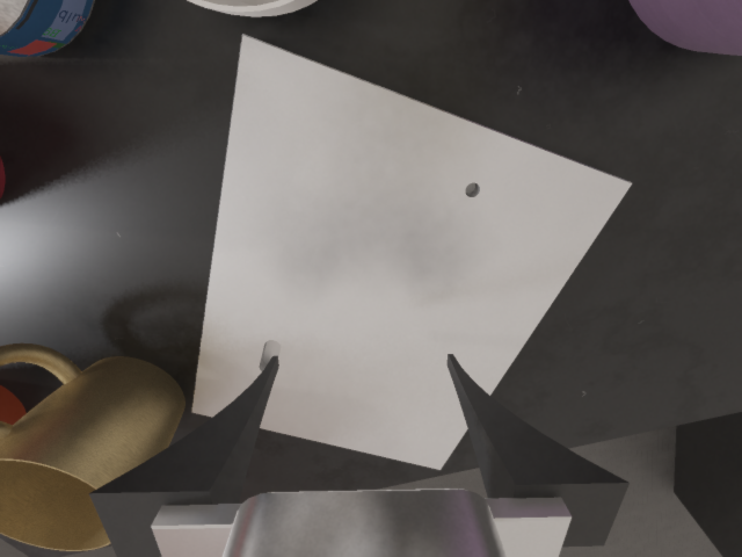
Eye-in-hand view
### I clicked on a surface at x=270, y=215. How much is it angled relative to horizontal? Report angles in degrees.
0

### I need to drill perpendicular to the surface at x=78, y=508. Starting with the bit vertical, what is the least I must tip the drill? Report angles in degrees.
89

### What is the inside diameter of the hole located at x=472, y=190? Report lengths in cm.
0.7

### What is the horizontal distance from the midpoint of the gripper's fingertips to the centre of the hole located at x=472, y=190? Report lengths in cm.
8.7

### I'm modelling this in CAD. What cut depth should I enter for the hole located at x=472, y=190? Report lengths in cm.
0.8

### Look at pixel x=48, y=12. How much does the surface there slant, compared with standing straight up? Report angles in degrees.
0

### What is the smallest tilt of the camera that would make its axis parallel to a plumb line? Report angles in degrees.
27

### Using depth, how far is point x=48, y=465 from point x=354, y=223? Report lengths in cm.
17.3

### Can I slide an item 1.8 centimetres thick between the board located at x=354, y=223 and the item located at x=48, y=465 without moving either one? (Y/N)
N

